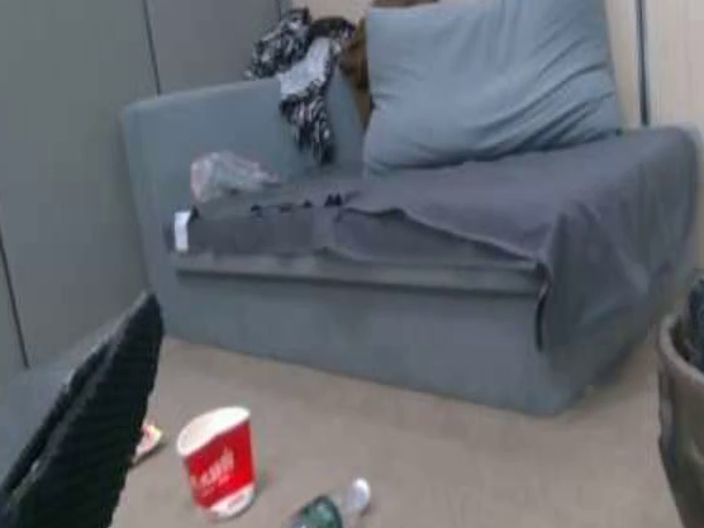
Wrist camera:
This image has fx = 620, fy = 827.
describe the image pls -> A blue-grey couch with a big pillow, a dark cover and some clothes on it, with a red and white cup and a bottle on the floor in front and a dark gripper finger at the left.
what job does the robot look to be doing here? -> It looks like it's picking up litter from the floor.
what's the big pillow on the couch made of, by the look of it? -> Fabric, probably cotton or similar
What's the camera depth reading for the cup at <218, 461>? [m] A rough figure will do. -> ~0.9 m
